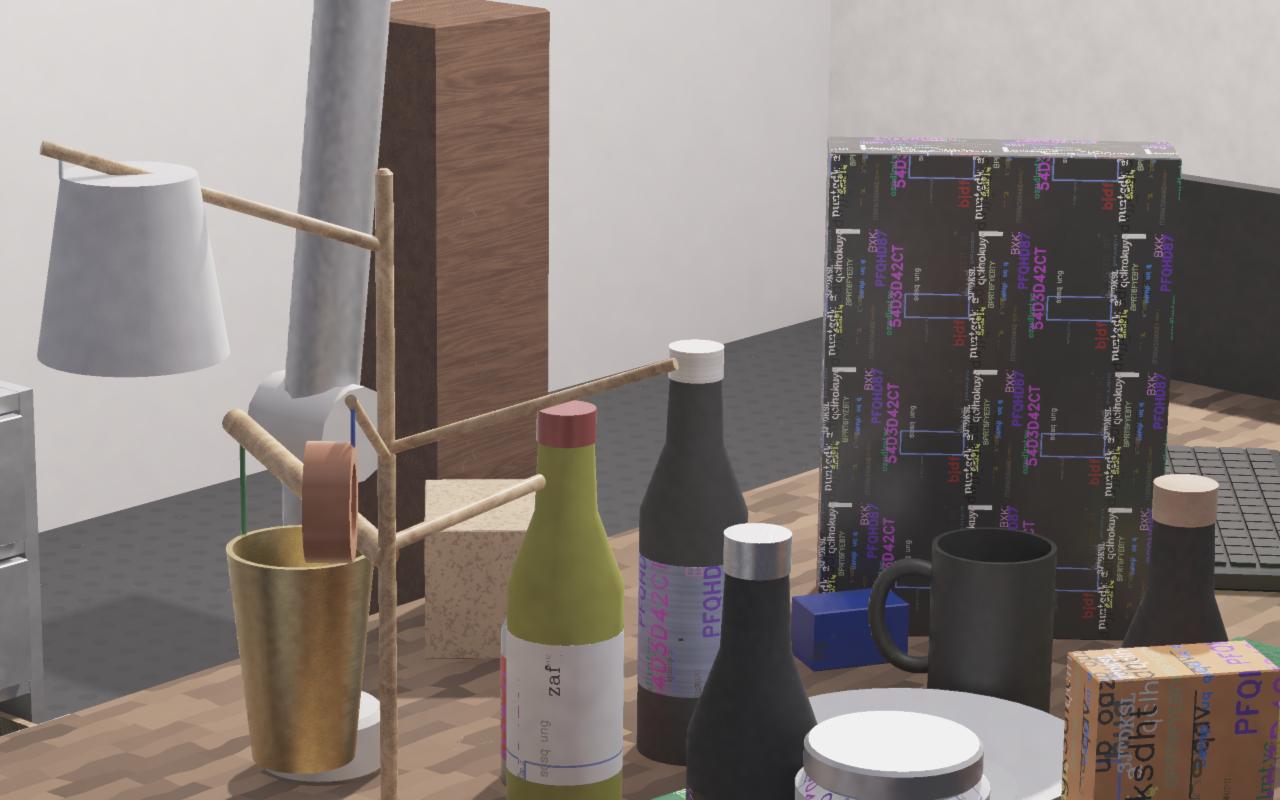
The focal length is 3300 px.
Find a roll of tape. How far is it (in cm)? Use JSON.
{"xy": [330, 502], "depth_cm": 131.3}
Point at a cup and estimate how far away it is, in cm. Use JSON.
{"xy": [131, 276], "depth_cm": 141.2}
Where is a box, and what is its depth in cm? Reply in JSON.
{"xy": [843, 629], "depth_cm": 197.2}
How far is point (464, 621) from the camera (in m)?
1.982
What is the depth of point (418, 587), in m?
3.843
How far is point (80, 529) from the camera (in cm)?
472.7
